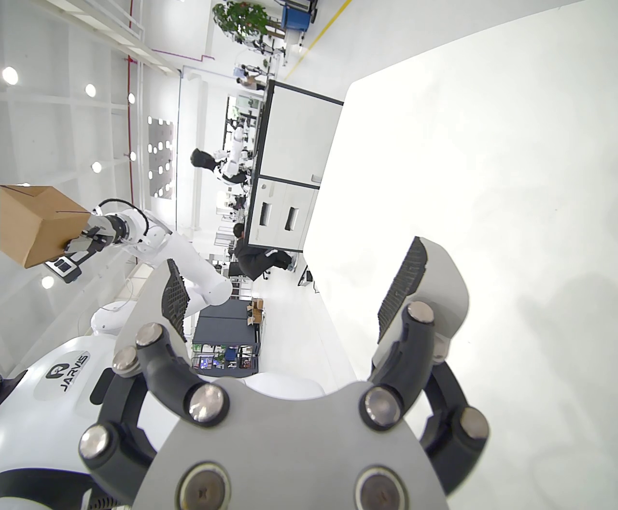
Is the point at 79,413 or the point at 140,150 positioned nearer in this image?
the point at 79,413

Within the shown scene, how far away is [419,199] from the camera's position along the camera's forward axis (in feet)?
1.187

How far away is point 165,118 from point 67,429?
7.928 m

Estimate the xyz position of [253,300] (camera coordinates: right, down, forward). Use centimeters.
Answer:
(-112.1, 132.0, 534.4)

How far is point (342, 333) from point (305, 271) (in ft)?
7.418

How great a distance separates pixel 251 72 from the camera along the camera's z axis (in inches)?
219.74

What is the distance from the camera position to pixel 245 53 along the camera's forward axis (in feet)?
18.901

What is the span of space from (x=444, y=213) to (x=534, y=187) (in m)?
0.110

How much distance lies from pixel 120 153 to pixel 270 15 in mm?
4937

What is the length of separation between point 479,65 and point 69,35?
6850mm

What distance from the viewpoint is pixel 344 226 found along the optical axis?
0.606m

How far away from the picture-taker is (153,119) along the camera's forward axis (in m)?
6.264

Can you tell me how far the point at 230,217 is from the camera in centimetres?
682.1

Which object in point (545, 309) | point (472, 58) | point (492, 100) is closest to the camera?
point (545, 309)

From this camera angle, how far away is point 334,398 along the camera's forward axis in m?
0.058

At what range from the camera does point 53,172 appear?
4.009 meters

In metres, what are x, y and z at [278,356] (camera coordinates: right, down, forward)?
(-0.344, 1.720, 3.468)

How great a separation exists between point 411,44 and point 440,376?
2.066 meters

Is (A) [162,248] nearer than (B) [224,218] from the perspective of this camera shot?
Yes

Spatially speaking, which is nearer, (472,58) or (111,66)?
(472,58)

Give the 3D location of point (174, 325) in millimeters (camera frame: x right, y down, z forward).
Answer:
(-49, 32, 88)

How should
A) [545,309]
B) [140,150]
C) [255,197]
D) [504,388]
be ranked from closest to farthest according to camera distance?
[545,309] < [504,388] < [255,197] < [140,150]

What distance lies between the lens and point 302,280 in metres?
2.828
